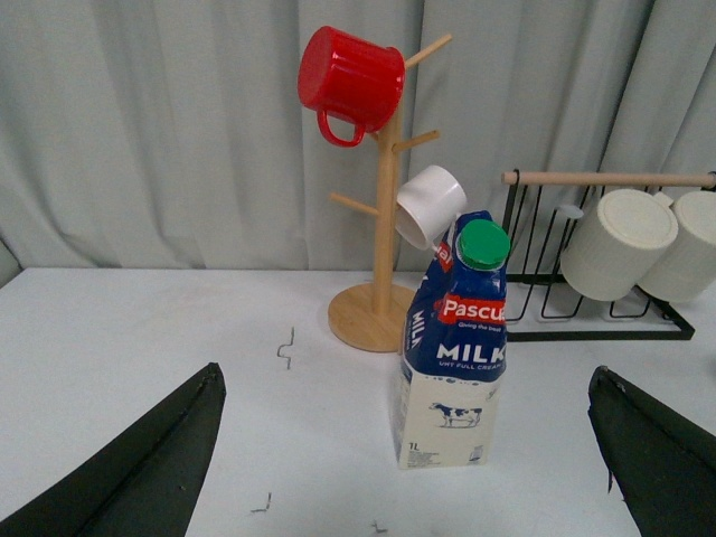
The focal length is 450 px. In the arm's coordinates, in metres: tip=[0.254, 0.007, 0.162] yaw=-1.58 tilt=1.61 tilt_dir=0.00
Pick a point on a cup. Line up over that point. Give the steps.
Cup: pixel (351, 78)
Where the gripper would land: below the image
Gap right in the image: about -0.016 m
Gap up in the image: about 0.304 m
Image right, in the arm's axes = (cos(yaw), sin(yaw)) = (cos(-1.58), sin(-1.58)) = (-0.009, -1.000)
Image up, in the arm's axes = (-sin(yaw), cos(yaw)) = (1.000, -0.009)
Move = gap right * image right + gap up * image up = -0.016 * (-0.009, -1.000) + 0.304 * (1.000, -0.009) = (0.304, 0.013) m
Target = tip + move = (0.254, 0.007) + (0.304, 0.013) = (0.558, 0.020) m
Length of the move = sqrt(0.304^2 + 0.013^2) = 0.304 m
Lined up to begin with (within 0.02 m)? 0.304 >= 0.02, so no
